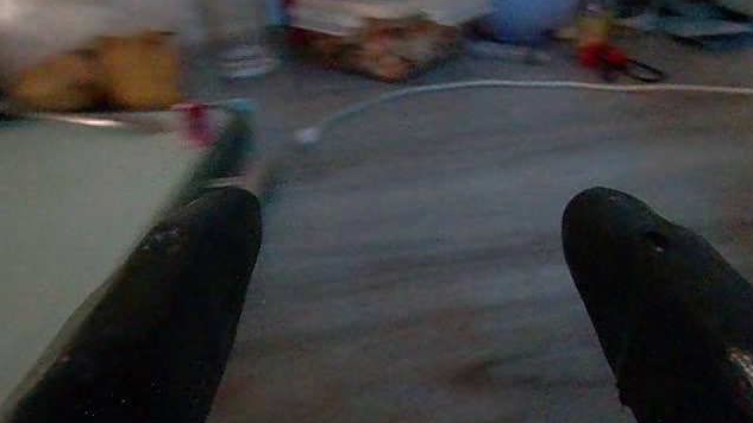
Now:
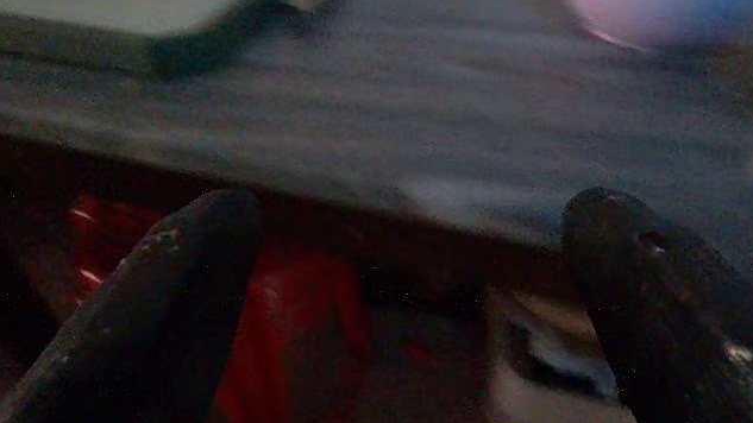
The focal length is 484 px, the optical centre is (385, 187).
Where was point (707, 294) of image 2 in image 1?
on the gripper
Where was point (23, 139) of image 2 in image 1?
out of view
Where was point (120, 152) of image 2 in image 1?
out of view
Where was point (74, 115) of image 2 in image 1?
out of view
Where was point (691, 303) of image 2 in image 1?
on the gripper
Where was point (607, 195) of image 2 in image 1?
on the gripper
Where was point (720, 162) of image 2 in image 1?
out of view
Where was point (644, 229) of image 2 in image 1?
on the gripper
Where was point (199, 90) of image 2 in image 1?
out of view
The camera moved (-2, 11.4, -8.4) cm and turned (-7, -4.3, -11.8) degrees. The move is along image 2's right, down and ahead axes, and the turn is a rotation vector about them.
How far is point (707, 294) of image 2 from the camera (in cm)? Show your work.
Match in image 1: it moves with the camera, so can't triangulate
Depth ≈ 6.2 cm
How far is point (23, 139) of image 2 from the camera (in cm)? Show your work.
Match in image 1: out of view, so can't triangulate
Depth ≈ 21.0 cm
